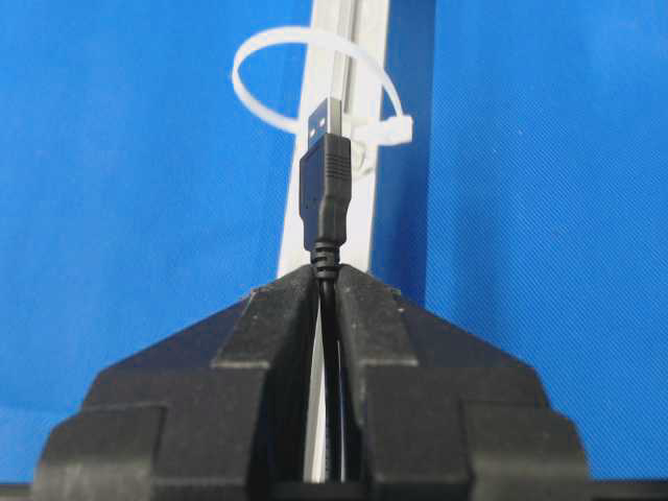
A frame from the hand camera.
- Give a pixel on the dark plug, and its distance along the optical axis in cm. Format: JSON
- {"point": [324, 187], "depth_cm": 16}
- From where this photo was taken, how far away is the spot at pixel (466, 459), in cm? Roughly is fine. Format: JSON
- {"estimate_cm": 7}
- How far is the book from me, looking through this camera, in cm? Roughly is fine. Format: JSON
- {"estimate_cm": null}
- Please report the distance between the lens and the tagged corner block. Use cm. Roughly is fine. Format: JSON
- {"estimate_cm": null}
